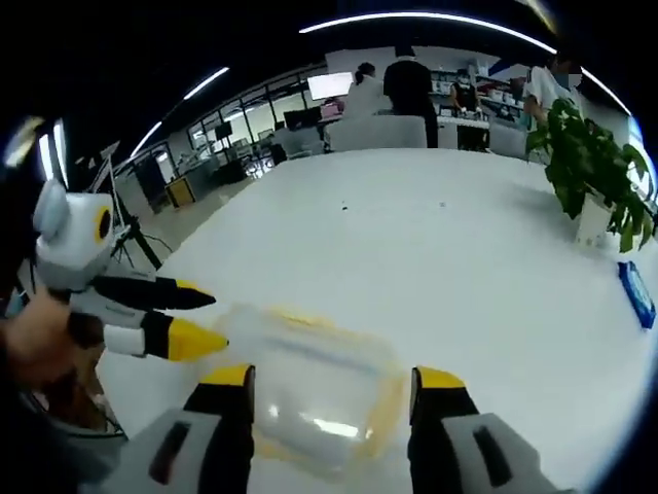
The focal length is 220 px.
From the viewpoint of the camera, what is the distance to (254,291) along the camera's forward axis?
13.02 inches

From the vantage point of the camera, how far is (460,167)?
554 millimetres

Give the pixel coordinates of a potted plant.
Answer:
(591, 170)

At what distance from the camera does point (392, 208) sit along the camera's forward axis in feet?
1.41

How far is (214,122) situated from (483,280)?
549.9 centimetres

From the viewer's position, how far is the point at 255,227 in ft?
1.67

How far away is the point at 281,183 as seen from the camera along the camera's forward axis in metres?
0.75

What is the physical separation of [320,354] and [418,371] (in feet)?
0.51

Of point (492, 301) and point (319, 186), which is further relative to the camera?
point (319, 186)

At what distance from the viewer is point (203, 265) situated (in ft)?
1.45

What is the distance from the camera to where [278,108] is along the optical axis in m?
3.45

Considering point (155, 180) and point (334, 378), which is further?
point (155, 180)

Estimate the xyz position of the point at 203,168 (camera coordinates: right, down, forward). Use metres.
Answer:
(-2.630, -1.970, 3.607)

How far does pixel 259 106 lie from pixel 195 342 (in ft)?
15.96

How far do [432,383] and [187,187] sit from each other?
15.655ft

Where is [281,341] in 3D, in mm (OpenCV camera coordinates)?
(-61, 96, 251)

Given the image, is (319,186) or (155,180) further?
(155,180)

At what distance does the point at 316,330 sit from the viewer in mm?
252
